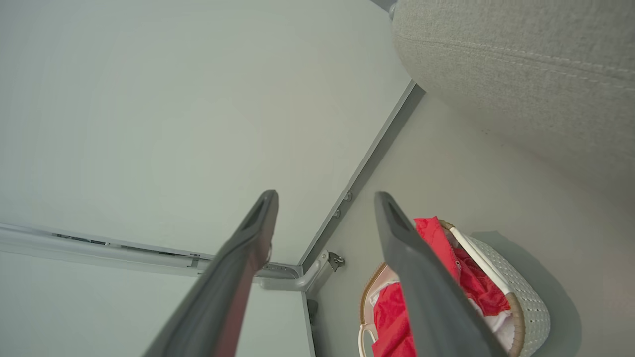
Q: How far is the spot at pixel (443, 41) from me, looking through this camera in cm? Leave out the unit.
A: 25.6
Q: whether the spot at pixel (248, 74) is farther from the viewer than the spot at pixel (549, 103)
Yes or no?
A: Yes
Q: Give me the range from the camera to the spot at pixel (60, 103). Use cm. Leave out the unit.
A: 54.8
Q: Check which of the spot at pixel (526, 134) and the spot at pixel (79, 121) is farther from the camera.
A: spot at pixel (79, 121)
